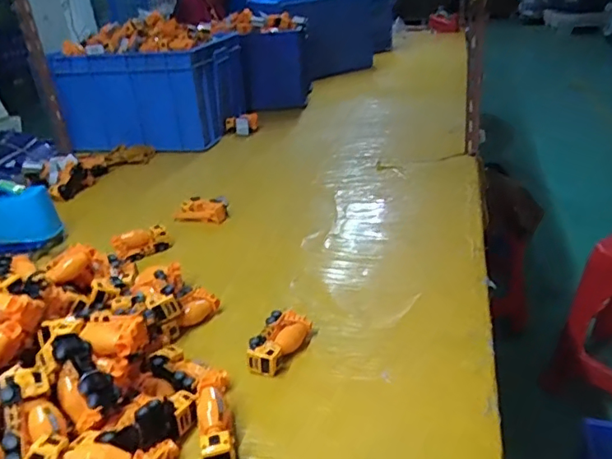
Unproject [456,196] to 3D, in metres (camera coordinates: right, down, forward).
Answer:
(0.317, -0.070, 1.105)

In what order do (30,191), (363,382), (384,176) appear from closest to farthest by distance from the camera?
(363,382) < (30,191) < (384,176)

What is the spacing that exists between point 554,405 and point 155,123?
1.366 metres

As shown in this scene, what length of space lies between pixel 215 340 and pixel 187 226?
1.300 ft

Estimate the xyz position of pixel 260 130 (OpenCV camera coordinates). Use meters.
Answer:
(-0.155, -0.336, 1.772)

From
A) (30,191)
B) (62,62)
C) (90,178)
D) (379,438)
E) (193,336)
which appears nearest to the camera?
(379,438)

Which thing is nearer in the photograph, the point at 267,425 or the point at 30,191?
the point at 267,425

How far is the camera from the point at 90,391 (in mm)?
537

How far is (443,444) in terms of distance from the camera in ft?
1.837

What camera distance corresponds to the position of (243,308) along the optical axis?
831 millimetres

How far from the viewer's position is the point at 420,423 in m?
0.585

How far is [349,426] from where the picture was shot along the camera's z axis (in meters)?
0.595

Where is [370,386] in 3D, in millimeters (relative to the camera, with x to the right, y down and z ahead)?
(80, 195, 650)

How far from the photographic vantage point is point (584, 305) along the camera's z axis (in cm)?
133.5

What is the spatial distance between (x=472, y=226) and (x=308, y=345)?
45.0 centimetres

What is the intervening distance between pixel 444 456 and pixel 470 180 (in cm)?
74.8

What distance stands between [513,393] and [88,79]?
4.928 ft

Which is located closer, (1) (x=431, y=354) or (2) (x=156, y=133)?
(1) (x=431, y=354)

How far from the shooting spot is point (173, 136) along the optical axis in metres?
1.616

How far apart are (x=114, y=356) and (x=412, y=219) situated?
2.077 feet

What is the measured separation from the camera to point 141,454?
0.486 meters

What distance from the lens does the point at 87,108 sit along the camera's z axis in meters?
1.615

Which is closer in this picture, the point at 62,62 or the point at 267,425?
the point at 267,425
